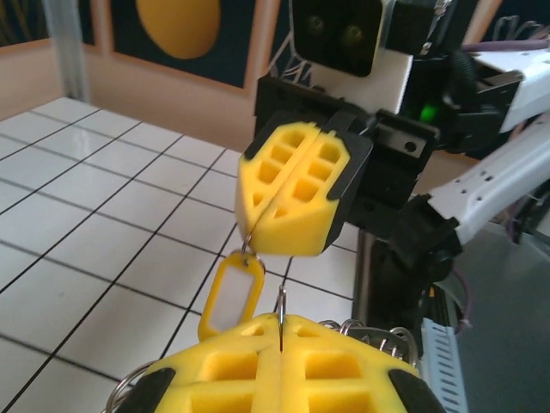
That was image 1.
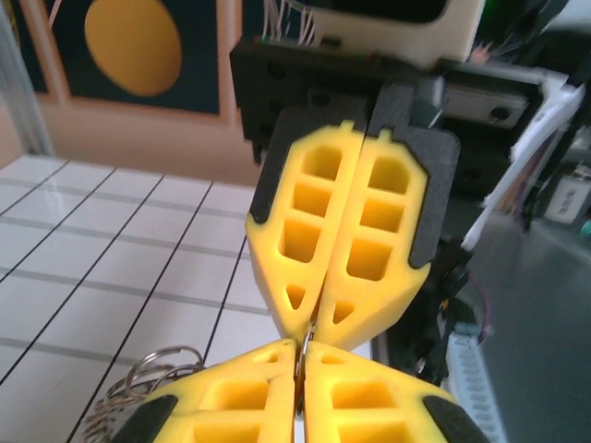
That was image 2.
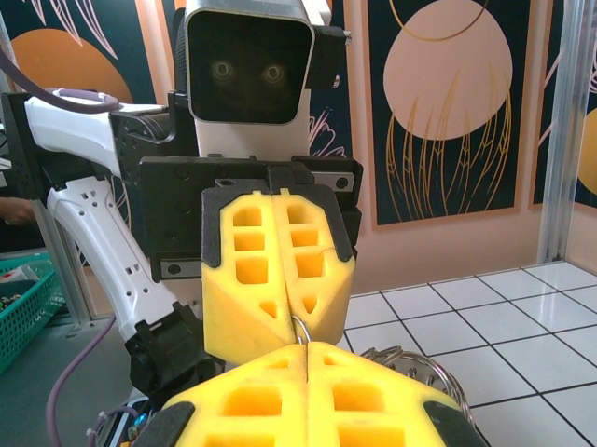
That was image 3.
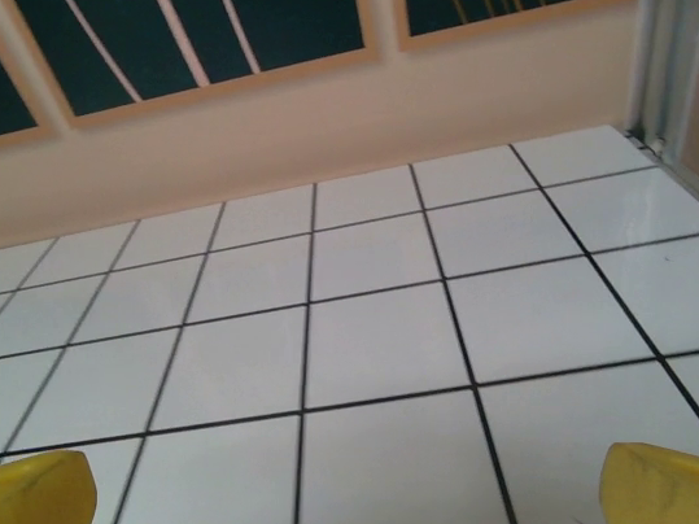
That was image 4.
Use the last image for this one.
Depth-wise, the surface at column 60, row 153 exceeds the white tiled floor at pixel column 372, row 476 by 29.4 cm.
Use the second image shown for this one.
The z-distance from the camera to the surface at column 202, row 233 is 60.4 cm.
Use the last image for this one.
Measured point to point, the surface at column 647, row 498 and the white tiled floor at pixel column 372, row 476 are 19.3 cm apart.
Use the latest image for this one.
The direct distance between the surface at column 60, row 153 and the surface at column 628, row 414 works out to 57.4 cm.
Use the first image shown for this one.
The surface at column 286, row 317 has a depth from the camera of 8.8 cm.
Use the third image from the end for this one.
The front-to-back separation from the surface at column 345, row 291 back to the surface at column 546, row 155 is 54.0 cm.
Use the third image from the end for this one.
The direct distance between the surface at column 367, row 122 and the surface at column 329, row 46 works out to 3.7 cm.
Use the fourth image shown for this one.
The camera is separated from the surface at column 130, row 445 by 30.1 cm.
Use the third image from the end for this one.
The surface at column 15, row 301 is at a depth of 46.4 cm.
